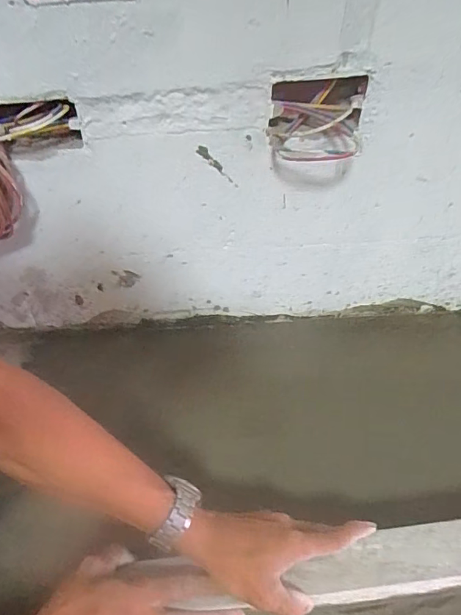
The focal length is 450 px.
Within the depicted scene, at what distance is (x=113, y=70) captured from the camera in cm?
46.6

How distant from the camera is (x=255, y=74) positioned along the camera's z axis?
48.6cm

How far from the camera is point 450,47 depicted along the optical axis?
1.660 feet

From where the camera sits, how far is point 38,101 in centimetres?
47.4

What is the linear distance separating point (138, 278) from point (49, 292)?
0.453 ft

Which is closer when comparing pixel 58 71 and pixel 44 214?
pixel 58 71

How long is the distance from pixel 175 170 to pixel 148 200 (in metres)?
0.051

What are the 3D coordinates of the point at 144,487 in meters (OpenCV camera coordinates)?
(-0.071, 0.146, 0.350)

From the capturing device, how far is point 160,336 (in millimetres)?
708

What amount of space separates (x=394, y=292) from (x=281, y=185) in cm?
25.8

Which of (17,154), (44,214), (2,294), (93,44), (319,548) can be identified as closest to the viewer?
(319,548)

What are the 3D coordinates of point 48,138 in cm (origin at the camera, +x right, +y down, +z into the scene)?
(-21.8, -20.0, 52.0)

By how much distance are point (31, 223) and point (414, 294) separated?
21.90 inches

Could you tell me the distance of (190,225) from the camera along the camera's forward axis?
59.0 cm

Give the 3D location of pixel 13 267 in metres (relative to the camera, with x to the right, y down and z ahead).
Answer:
(-0.311, -0.058, 0.606)

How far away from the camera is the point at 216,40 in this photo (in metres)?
0.460

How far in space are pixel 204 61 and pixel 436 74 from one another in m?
0.241

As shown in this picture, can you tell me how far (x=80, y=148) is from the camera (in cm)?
51.2

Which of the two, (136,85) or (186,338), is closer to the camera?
(136,85)

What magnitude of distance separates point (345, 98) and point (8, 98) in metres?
0.364

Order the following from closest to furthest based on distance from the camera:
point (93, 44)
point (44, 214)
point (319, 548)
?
point (319, 548)
point (93, 44)
point (44, 214)

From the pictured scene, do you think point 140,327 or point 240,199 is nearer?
point 240,199

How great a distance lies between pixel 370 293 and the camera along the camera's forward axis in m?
0.703
